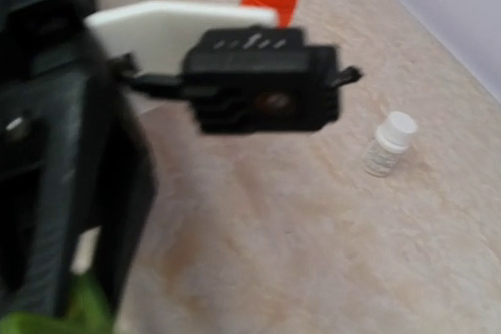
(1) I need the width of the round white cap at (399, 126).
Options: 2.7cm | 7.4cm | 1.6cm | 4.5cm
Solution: 2.7cm
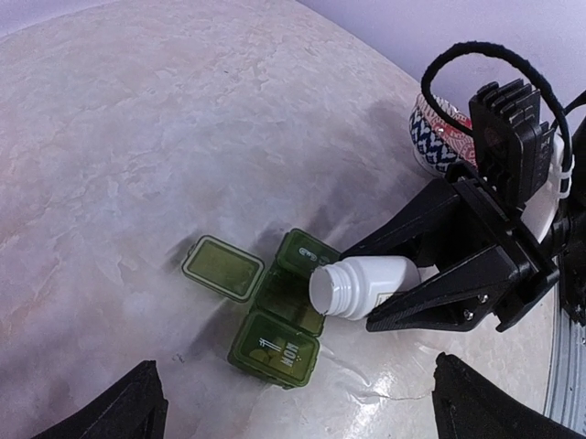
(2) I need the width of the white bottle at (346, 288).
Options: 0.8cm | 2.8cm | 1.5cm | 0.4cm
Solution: 2.8cm
